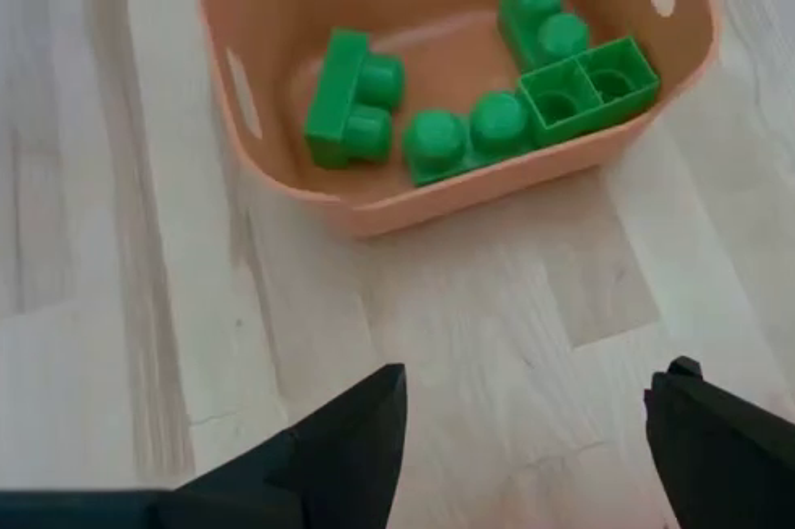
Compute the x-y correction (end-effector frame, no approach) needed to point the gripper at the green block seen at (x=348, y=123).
7.1 cm to the left, 4.3 cm up.
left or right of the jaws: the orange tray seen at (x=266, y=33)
Left.
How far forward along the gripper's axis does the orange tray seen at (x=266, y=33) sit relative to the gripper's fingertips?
18.6 cm.
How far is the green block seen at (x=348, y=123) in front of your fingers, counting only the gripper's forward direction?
17.4 cm.
